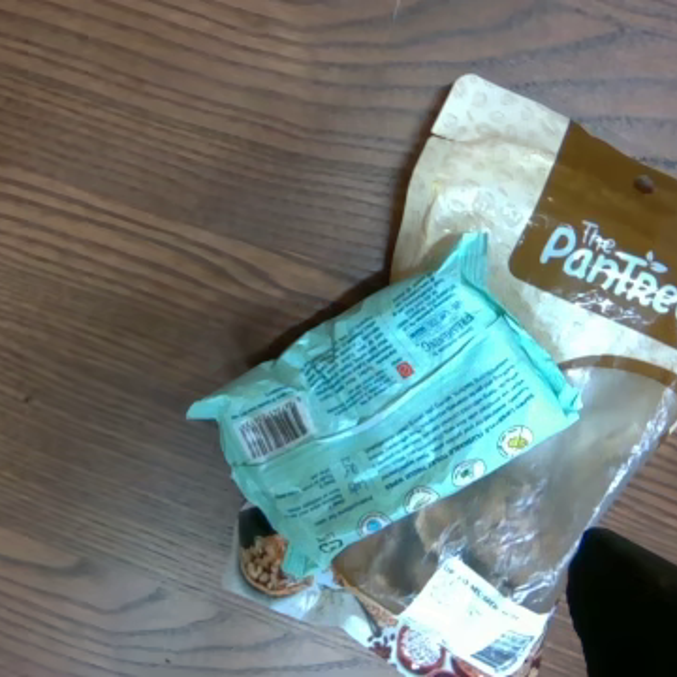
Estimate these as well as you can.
### How far must I push the gripper forward so the fingertips line up with the teal packet at pixel (416, 392), in centimeters?
Roughly 11.4 cm

### Gripper needs to go left or right to reach the teal packet at pixel (416, 392)?
Right

